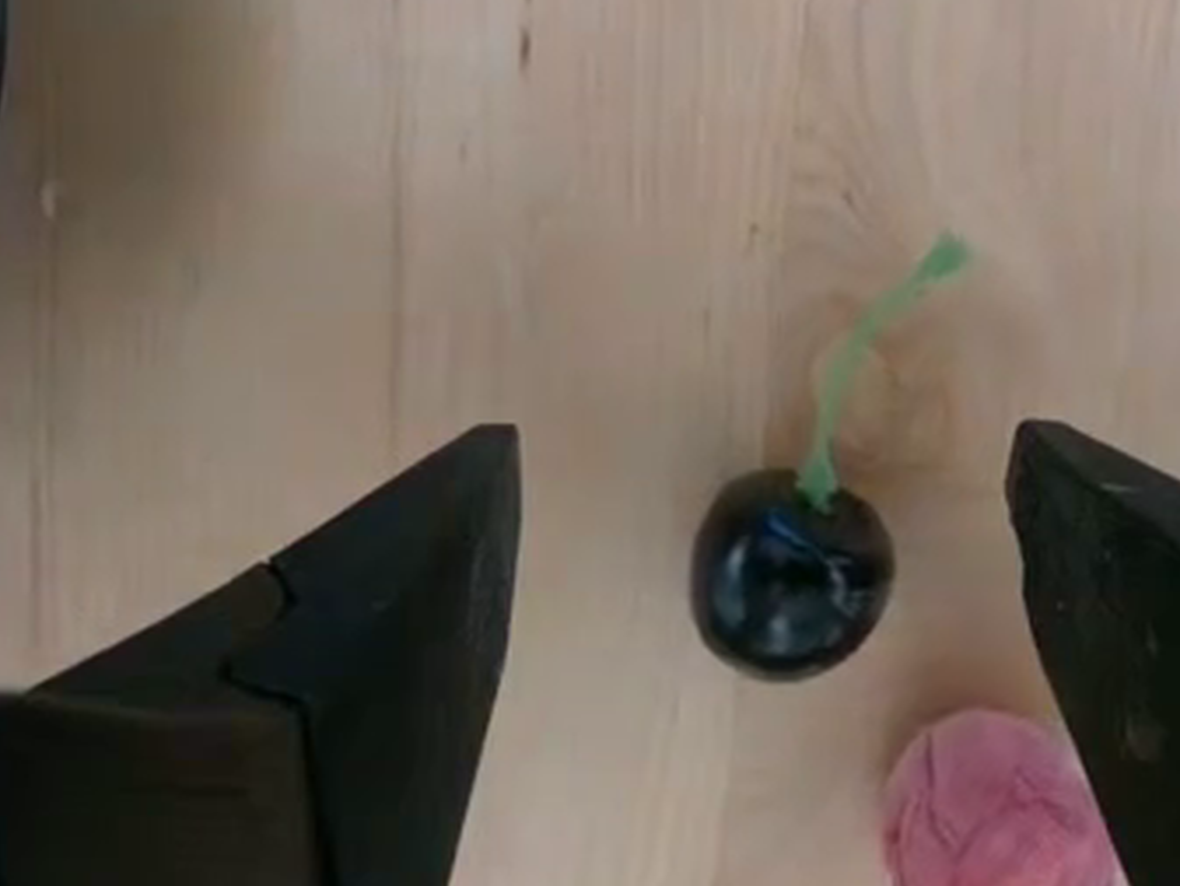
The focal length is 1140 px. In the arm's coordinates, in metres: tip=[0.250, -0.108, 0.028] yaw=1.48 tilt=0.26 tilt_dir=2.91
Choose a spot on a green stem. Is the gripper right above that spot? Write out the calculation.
Green stem: at (835, 400)
Where the gripper would land: (701, 403)
Offset right in the image ≈ 0.018 m
Offset up in the image ≈ 0.001 m
Image right, in the arm's axes = (cos(yaw), sin(yaw)) = (cos(1.48), sin(1.48)) = (0.091, 0.996)
Image up, in the arm's axes = (-sin(yaw), cos(yaw)) = (-0.996, 0.091)
Move = offset right · image right + offset up · image up = 0.018 · (0.091, 0.996) + 0.001 · (-0.996, 0.091) = (0.001, 0.018) m
New position = tip + move = (0.250, -0.108) + (0.001, 0.018) = (0.251, -0.090) m
Length of the move = √(0.001² + 0.018²) = 0.018 m
Lined up (within 0.02 m)? 0.018 < 0.02, so yes
